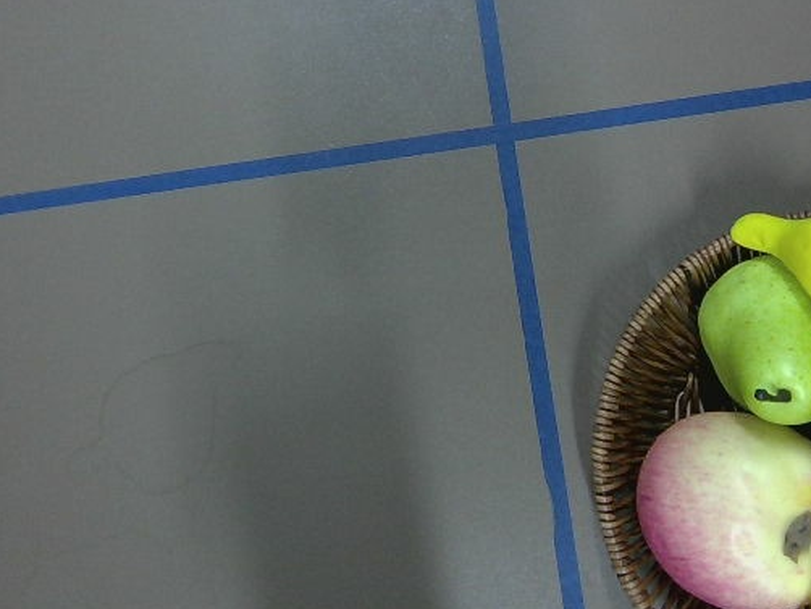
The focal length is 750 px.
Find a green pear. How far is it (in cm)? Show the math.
Pixel: (769, 341)
Opposite edges: (733, 267), (810, 420)
Apparent span = √((810 - 733)² + (420 - 267)²) = 171 px
Actual span ≈ 7.2 cm
Depth = focal length · actual span / apparent span = 750 · 7.2 / 171 = 31.6 cm
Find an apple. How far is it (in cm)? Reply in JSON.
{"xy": [737, 495], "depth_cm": 29.4}
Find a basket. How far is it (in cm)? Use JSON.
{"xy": [658, 380], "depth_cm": 36.4}
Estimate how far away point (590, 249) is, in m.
0.39
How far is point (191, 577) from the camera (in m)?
0.38
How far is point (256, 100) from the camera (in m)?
0.41
